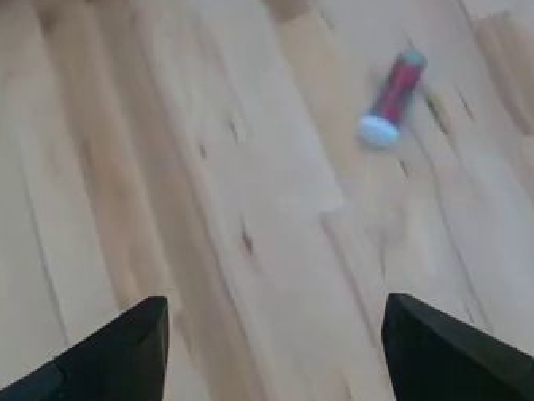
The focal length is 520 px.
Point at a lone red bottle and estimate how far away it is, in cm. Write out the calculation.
Location: (391, 96)
Edge pixels: (373, 147), (408, 50)
Size in pixels = √((408 − 373)² + (147 − 50)²) = 103 px
Actual size ≈ 7.1 cm
Depth = focal length × actual size ÷ size in pixels = 520 × 7.1 ÷ 103 = 35.8 cm
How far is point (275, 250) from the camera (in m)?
0.354
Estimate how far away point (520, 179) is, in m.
0.336
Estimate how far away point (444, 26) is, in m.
0.365
